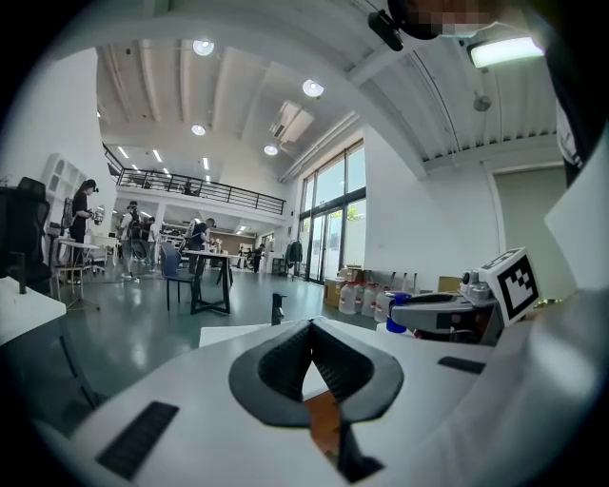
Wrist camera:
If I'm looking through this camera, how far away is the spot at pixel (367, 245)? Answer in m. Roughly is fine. 2.81 m or so.
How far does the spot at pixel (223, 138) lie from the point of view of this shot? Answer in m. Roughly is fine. Maybe 5.08 m.
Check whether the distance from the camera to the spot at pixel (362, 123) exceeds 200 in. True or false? false
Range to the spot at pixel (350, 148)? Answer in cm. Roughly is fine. Roughly 385 cm from the viewpoint.
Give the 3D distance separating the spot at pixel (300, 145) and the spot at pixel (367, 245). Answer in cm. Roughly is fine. About 472 cm, straight-line.
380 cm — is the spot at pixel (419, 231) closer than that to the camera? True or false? true
